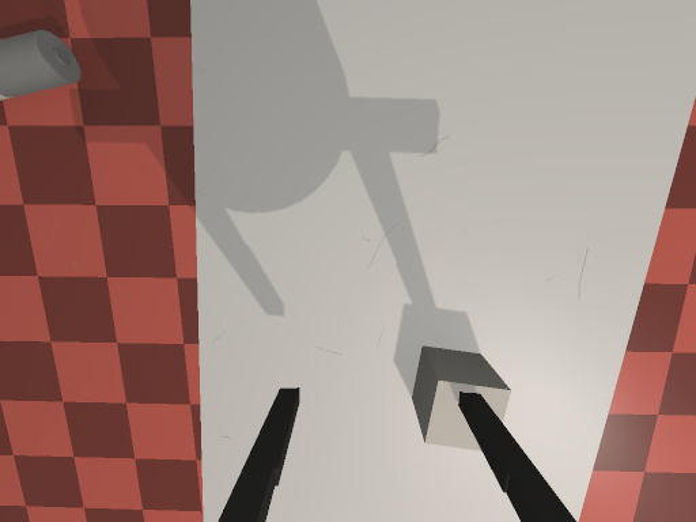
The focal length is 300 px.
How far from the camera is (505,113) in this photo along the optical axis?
0.426 ft

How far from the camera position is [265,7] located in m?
0.124

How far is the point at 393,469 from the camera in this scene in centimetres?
16.6

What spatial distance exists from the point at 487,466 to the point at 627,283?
0.119 metres

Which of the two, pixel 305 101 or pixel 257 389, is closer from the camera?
pixel 305 101

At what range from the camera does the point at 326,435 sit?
0.535 feet

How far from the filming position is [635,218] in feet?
0.450

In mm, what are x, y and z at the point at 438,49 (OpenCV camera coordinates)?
(38, -89, 126)

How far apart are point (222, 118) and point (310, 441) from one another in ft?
0.555

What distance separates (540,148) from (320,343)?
0.449 ft

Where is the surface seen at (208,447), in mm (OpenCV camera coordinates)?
(-78, 104, 167)

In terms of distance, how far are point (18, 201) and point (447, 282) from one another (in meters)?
0.211

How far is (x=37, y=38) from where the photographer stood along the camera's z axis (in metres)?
0.114

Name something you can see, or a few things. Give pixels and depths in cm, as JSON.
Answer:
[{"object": "cube", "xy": [445, 390], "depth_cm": 12.3}]

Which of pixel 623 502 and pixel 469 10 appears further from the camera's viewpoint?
pixel 623 502

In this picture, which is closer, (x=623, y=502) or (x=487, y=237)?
(x=487, y=237)

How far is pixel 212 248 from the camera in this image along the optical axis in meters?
0.145

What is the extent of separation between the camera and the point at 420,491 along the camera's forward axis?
16.9cm
